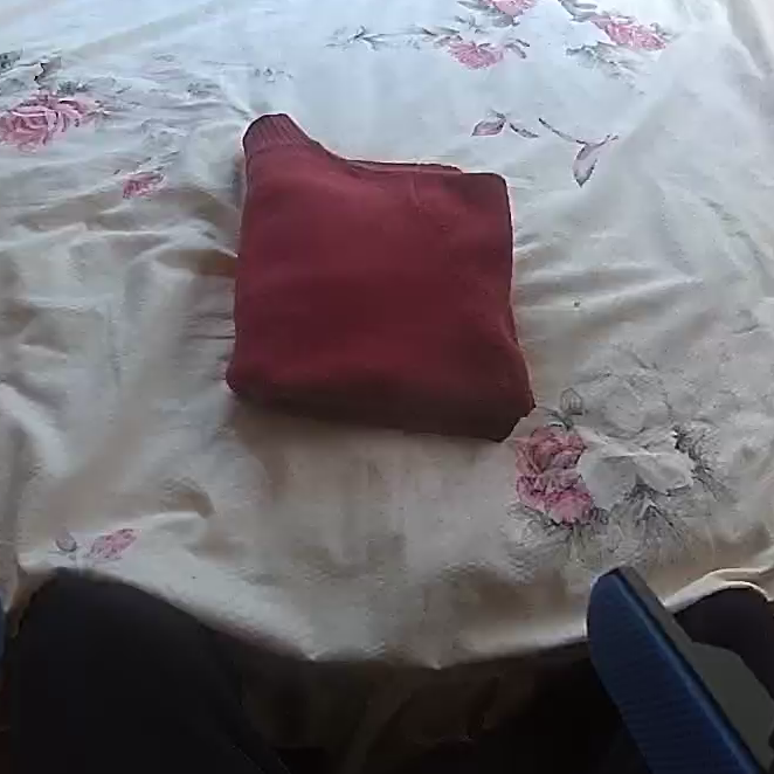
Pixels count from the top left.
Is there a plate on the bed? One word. No
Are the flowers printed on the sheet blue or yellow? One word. Pink
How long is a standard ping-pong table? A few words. About 2.74 metres
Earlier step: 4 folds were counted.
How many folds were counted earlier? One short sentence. 4 folds were counted earlier.
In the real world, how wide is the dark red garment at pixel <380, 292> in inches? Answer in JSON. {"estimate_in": 9.0}
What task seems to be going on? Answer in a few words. Folding a piece of clothing
